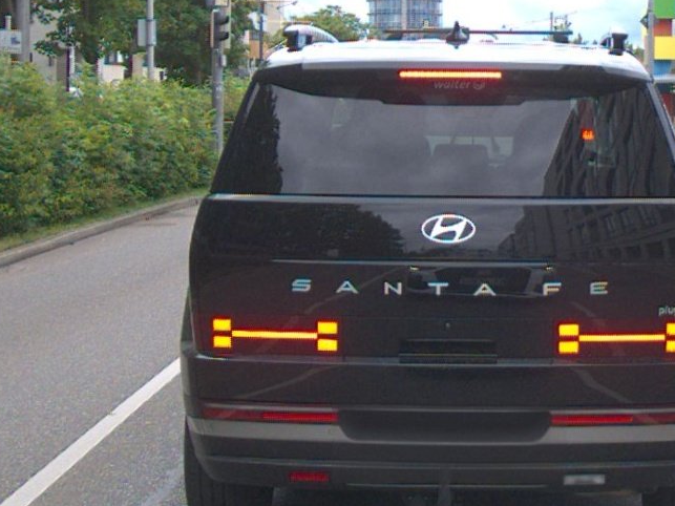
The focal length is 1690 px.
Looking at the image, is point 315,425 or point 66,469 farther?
point 66,469

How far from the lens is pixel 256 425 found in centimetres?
522

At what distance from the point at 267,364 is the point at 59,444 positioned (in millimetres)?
2967

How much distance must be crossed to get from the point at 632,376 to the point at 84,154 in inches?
641

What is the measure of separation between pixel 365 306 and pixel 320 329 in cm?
15

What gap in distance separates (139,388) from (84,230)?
441 inches

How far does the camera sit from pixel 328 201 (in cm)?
521

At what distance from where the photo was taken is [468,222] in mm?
5110

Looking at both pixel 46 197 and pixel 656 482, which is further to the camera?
pixel 46 197

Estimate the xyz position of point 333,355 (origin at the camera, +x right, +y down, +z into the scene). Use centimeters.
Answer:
(-1, 29, 521)

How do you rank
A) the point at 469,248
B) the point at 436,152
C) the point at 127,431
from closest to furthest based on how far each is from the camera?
1. the point at 469,248
2. the point at 436,152
3. the point at 127,431

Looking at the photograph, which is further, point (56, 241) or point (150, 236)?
point (150, 236)

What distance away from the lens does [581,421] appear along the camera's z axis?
5.19m

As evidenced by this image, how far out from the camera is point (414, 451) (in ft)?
17.1

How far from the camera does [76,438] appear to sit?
8.11 meters

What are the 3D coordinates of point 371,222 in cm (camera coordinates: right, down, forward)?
(10, -9, 521)

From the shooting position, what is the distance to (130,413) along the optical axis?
340 inches

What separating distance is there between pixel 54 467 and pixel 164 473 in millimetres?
542

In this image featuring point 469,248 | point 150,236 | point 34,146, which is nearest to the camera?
point 469,248

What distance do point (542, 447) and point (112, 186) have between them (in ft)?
56.6

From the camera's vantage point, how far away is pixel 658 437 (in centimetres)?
519

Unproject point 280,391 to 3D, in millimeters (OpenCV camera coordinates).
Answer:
(-168, 399, 5279)

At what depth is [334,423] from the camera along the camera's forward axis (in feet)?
17.2
